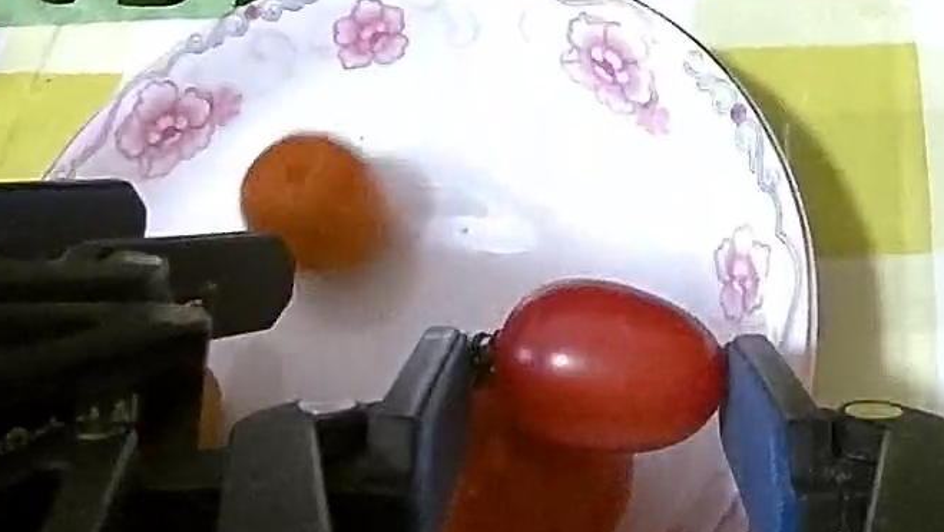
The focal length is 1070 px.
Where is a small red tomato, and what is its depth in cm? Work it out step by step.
Pixel: (599, 366)
Opposite edges: (607, 283), (607, 450)
Size in pixels = 450 - 283 = 167 px
Physical size ≈ 2.2 cm
Distance = focal length * physical size / size in pixels = 1070 * 2.2 / 167 = 14.1 cm
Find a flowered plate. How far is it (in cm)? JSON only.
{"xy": [545, 126], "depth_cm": 24.7}
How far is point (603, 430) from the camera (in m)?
0.14
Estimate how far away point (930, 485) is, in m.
0.08
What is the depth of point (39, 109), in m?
0.30
